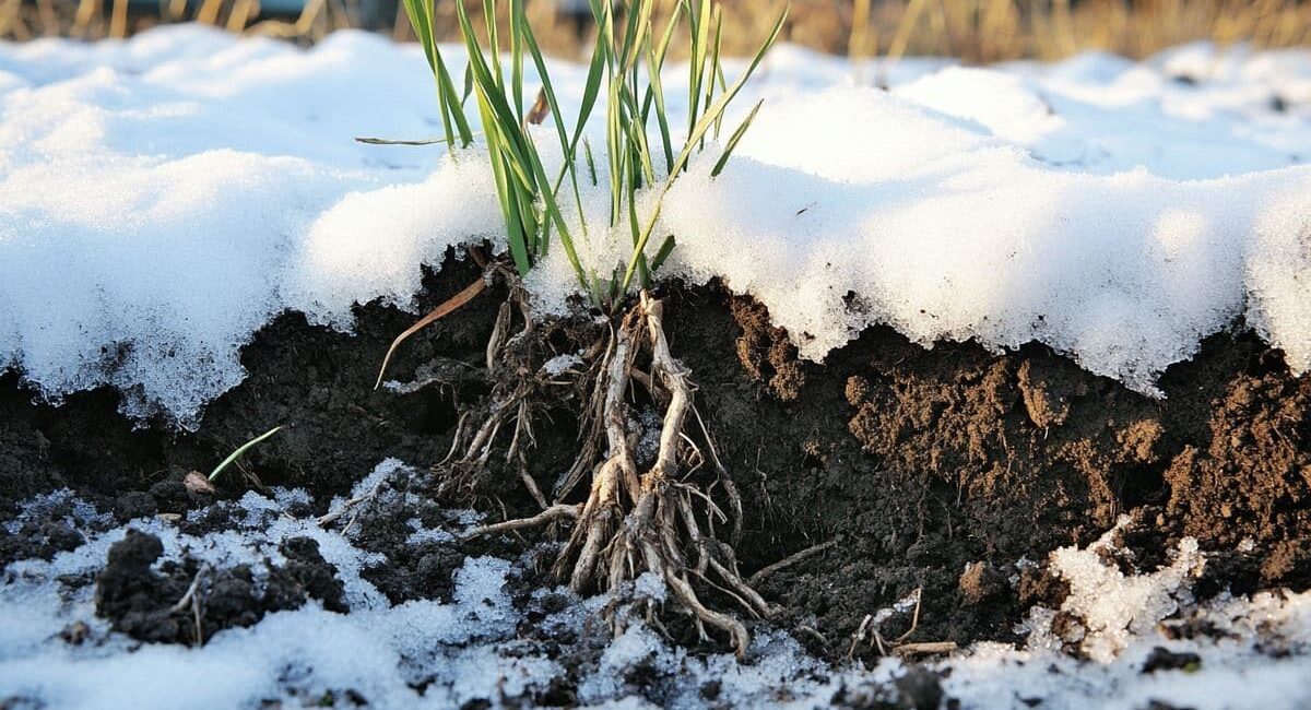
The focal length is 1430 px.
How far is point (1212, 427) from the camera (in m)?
0.467
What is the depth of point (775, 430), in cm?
50.6
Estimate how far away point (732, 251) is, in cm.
49.7
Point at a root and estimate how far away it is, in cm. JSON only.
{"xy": [611, 459], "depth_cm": 48.7}
